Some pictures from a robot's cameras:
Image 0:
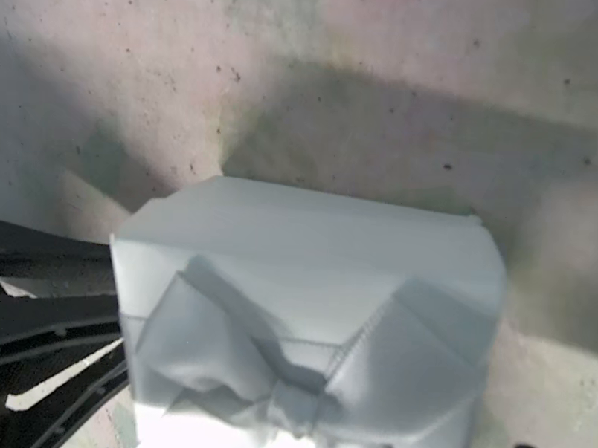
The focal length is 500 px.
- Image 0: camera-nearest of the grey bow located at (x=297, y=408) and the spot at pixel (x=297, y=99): the grey bow located at (x=297, y=408)
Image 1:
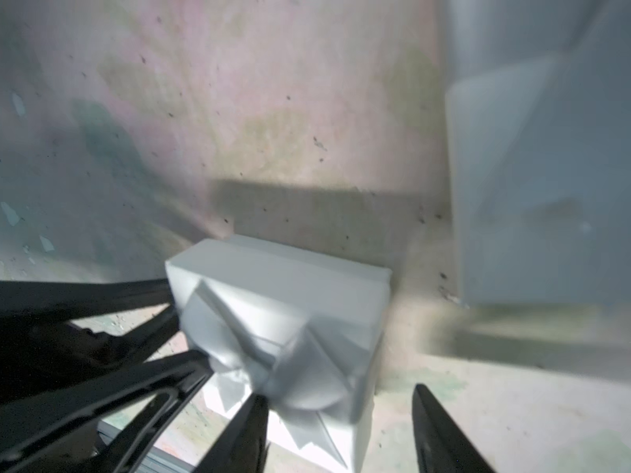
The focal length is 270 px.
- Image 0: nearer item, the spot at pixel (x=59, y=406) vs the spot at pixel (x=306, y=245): the spot at pixel (x=306, y=245)
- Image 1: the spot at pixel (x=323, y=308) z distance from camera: 2.9 in
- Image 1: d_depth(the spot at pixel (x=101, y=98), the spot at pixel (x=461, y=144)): 2.2 in
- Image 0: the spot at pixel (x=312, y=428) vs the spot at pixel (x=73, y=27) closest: the spot at pixel (x=312, y=428)
